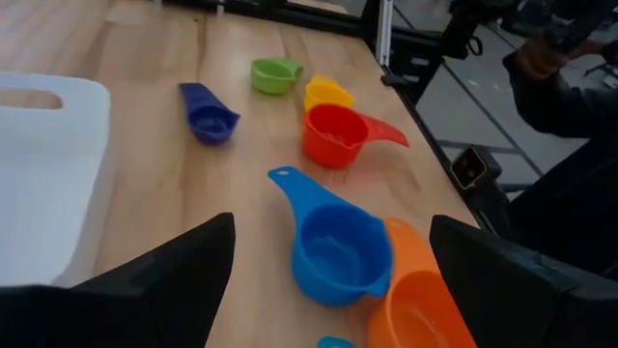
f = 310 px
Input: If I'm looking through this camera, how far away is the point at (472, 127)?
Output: 203.9 centimetres
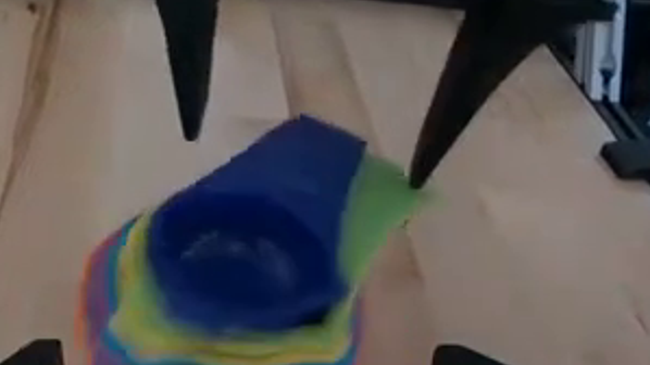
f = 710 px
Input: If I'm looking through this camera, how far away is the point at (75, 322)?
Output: 24.5 centimetres
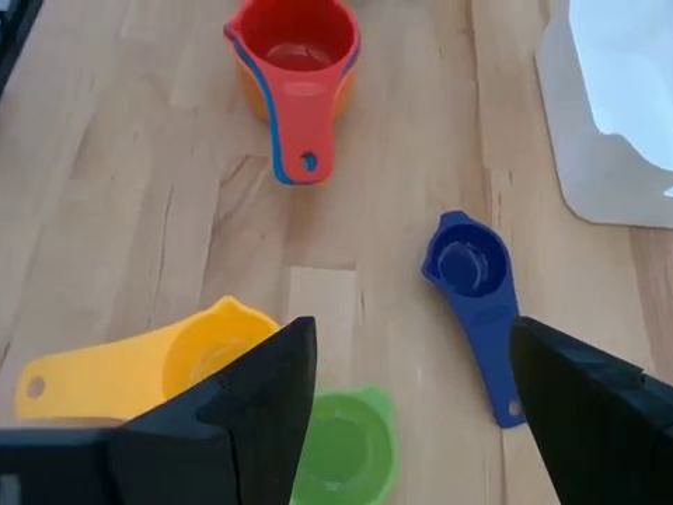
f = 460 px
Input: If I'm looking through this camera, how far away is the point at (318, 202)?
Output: 31.4 centimetres
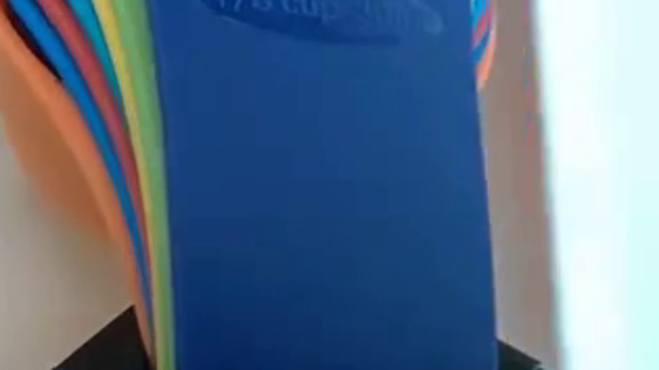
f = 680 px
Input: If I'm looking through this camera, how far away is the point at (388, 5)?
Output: 7.2 centimetres
